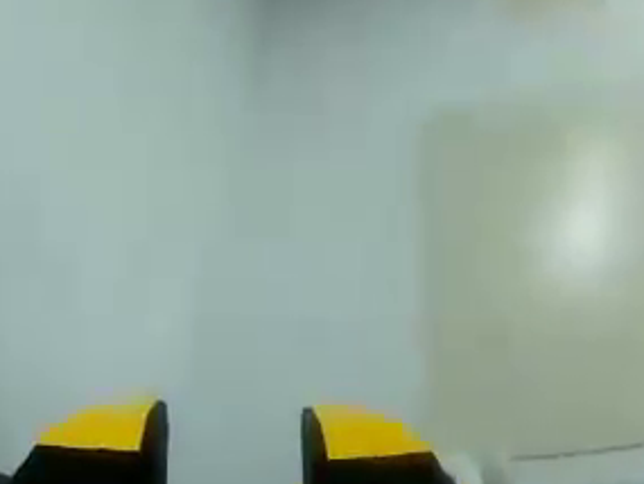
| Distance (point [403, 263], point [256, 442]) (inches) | 18.5 |
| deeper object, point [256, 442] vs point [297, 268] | point [297, 268] |
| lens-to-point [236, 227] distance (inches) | 46.9 |
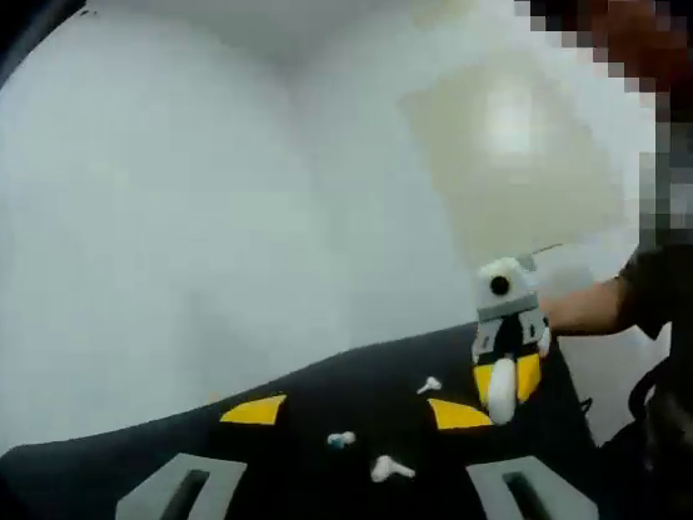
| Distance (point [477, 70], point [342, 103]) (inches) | 25.2 |
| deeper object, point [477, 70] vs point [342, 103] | point [342, 103] |
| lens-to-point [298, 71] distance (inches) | 51.8 |
